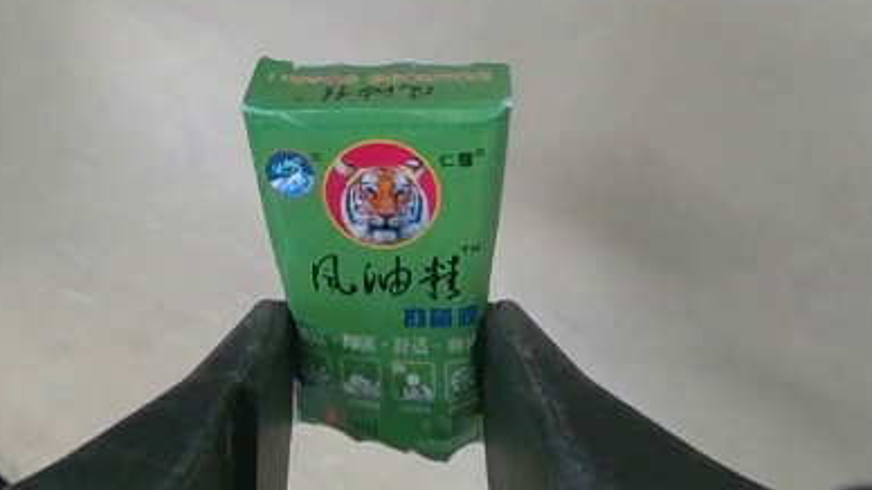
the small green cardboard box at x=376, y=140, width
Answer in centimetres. about 2.9 cm
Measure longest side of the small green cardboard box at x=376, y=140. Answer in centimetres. about 5.5 cm
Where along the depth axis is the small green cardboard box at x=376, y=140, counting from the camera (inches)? about 4.9 in
